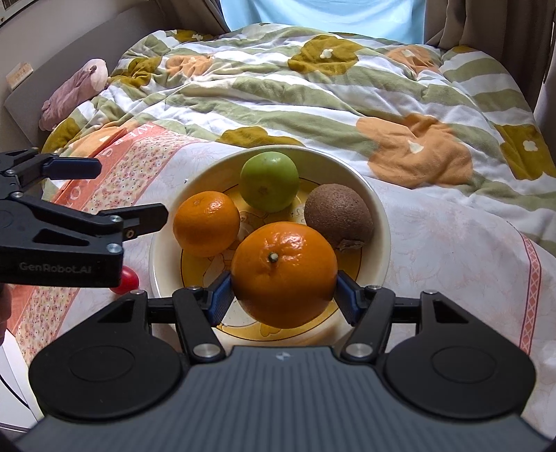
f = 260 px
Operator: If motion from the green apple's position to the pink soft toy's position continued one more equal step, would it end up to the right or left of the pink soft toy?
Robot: left
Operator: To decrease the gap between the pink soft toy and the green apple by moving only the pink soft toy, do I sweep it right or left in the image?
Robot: right
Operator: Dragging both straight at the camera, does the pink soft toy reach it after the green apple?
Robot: yes
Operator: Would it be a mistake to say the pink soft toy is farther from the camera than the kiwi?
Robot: no
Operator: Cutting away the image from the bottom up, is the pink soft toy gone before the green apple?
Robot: no
